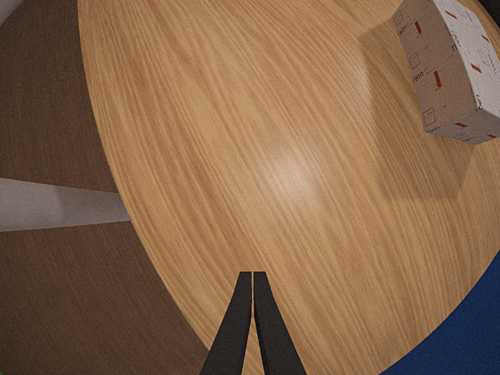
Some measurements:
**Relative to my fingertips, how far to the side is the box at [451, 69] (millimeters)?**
156 millimeters right or so.

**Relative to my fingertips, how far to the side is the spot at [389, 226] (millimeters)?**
107 millimeters right or so.

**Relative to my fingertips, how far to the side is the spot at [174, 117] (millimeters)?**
58 millimeters left or so.

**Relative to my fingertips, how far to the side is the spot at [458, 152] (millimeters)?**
208 millimeters right or so.

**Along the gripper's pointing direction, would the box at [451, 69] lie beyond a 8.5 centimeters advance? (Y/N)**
N

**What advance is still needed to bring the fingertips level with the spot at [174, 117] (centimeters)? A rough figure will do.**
Approx. 8 centimeters.

